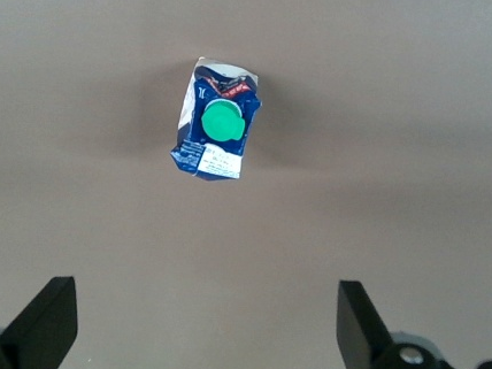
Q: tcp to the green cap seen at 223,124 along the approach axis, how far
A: Close to 204mm.
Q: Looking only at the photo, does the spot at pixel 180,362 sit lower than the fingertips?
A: Yes.
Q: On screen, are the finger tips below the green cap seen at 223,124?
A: Yes.
